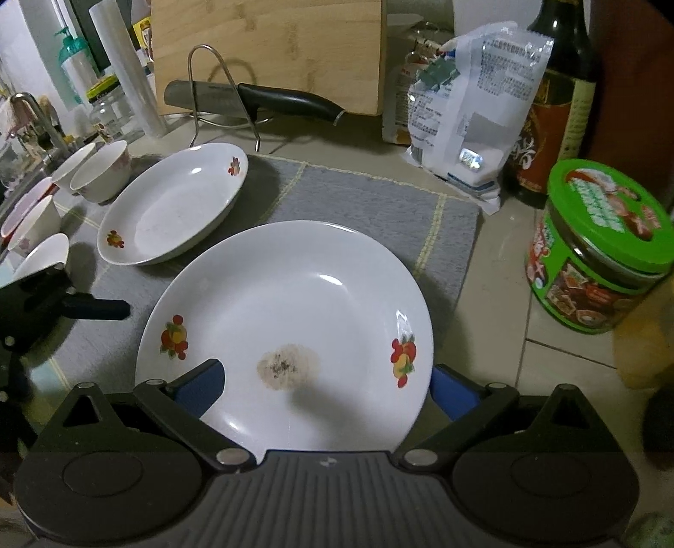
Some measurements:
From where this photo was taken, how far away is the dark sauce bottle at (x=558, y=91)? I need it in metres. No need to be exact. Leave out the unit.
0.16
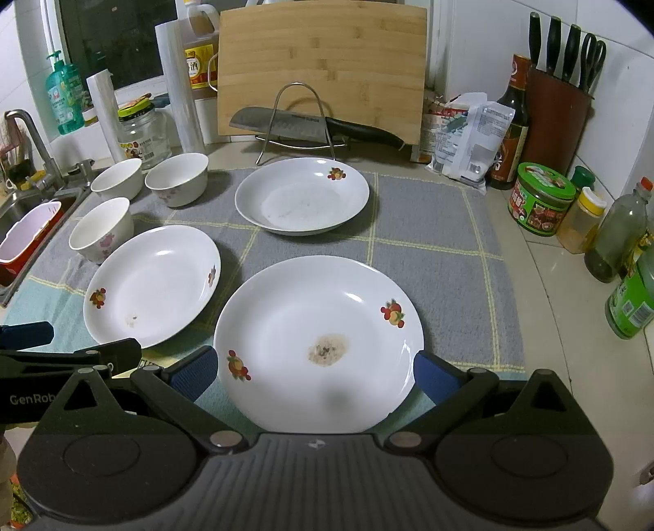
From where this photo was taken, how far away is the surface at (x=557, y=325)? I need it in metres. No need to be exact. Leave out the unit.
0.27
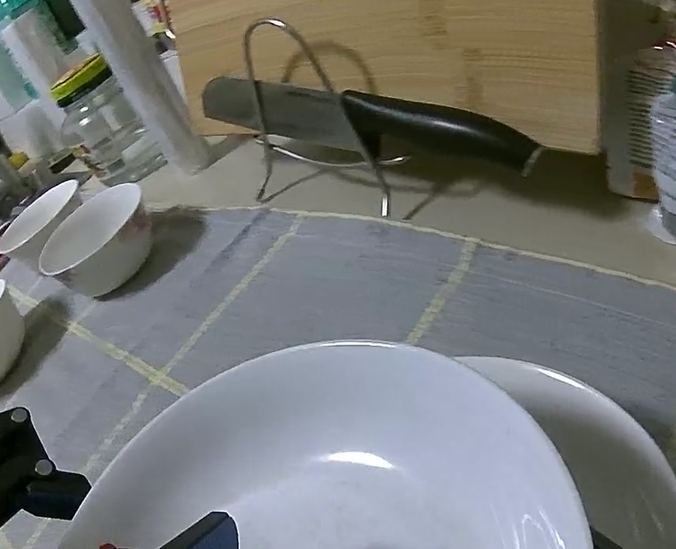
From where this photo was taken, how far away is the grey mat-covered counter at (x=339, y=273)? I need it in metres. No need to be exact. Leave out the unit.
0.37
